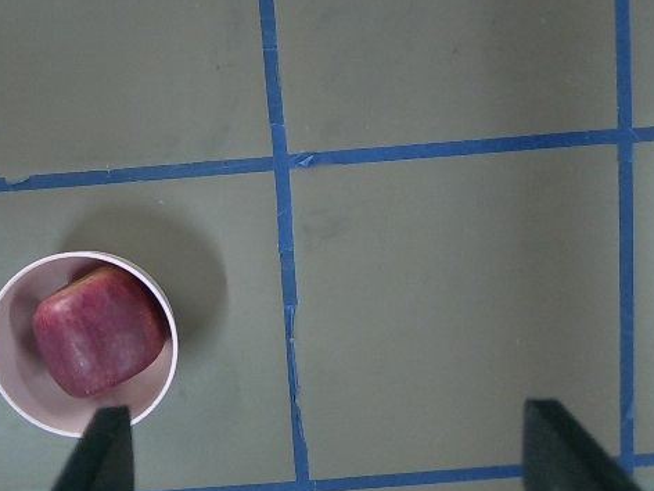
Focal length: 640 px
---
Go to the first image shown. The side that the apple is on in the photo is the left.
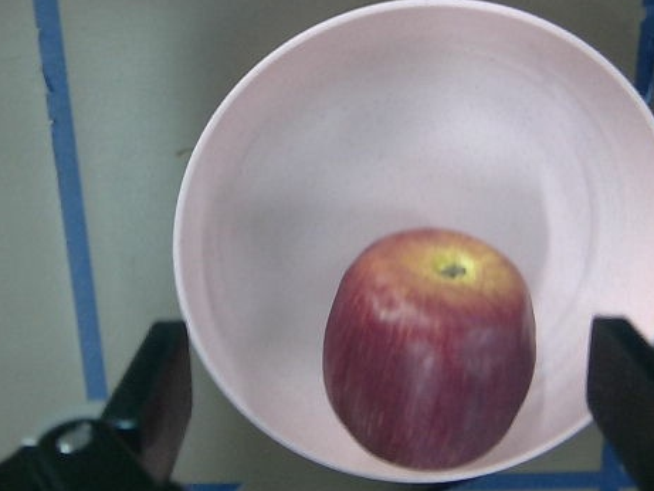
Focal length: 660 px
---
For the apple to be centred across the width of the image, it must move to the left.
